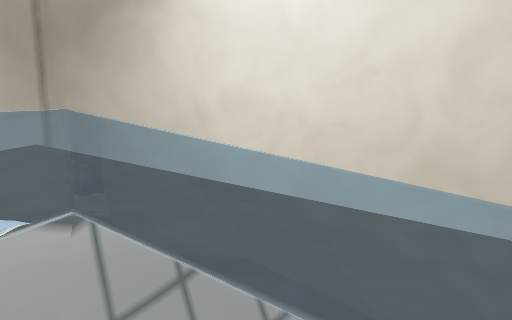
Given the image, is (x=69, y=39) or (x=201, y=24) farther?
(x=69, y=39)

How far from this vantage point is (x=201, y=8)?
1.67 m

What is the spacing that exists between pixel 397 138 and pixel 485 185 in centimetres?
49.0

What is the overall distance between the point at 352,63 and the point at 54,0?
6.553 feet

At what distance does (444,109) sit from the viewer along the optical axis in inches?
56.85

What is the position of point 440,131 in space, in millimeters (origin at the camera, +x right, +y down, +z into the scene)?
(946, -146, 1471)

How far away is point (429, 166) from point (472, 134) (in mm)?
245

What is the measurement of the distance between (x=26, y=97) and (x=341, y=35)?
7.072 ft

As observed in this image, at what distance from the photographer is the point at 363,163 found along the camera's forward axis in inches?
63.54

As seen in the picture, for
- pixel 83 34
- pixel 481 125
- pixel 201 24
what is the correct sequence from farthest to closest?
pixel 83 34
pixel 201 24
pixel 481 125

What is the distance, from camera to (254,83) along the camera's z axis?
1.68 m

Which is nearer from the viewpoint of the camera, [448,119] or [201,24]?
[448,119]

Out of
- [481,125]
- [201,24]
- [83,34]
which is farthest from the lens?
[83,34]

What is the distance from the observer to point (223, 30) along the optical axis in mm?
1663

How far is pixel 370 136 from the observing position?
61.85 inches

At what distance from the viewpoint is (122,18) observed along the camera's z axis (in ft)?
5.99

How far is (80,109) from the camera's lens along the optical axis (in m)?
2.08

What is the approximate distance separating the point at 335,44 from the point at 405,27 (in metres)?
0.34

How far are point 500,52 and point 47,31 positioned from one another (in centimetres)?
271.0

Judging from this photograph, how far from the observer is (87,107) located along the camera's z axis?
2061mm

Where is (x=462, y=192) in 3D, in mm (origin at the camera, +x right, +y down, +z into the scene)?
(1085, 171, 1507)

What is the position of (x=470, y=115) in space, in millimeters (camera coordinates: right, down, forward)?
(1061, -220, 1419)

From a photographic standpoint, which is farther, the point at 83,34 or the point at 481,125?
the point at 83,34
